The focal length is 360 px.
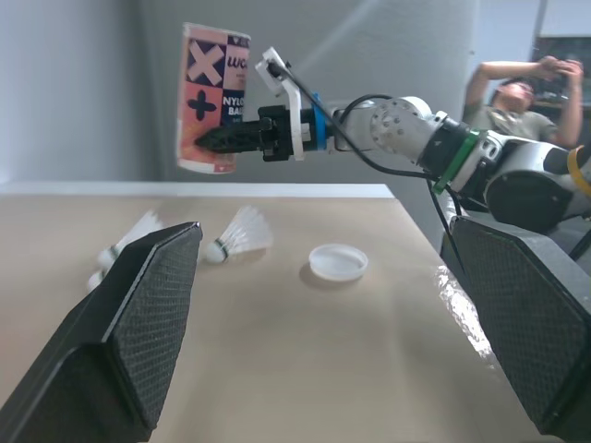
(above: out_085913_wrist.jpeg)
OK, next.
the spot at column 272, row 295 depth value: 363 mm.
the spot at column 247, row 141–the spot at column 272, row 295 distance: 173 mm.
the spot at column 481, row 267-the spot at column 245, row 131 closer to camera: The spot at column 481, row 267.
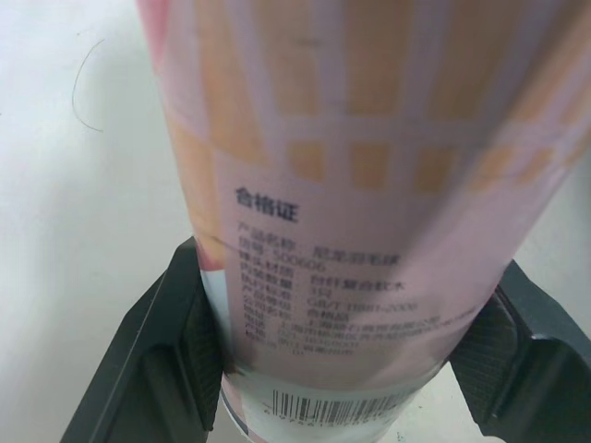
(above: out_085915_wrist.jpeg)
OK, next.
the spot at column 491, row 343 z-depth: 63 mm.
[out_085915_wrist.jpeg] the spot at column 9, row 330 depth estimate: 127 mm.
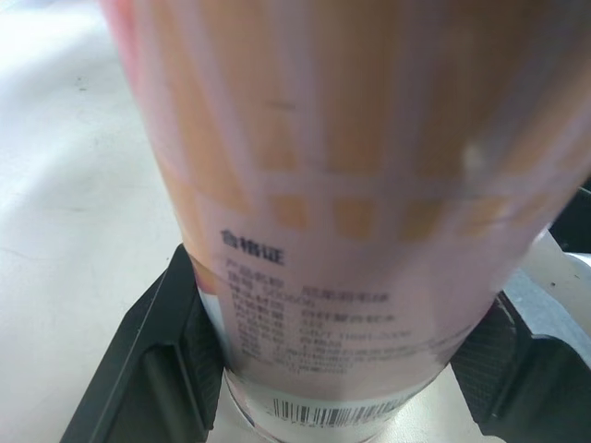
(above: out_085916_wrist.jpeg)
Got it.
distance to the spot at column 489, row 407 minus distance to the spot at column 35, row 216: -79 mm.
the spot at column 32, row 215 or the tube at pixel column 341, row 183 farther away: The spot at column 32, row 215.
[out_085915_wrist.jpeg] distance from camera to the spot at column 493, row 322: 62 mm.
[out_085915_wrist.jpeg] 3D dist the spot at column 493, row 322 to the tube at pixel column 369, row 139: 42 mm.
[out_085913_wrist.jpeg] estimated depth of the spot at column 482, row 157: 354 mm.
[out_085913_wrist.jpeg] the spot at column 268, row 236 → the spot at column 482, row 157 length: 269 mm.
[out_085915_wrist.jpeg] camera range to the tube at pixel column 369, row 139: 43 mm.
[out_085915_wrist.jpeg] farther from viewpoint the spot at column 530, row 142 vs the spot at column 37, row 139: The spot at column 37, row 139.
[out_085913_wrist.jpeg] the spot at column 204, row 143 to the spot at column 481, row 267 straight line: 376 mm.
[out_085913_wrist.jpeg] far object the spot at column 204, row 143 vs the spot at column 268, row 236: The spot at column 268, row 236.
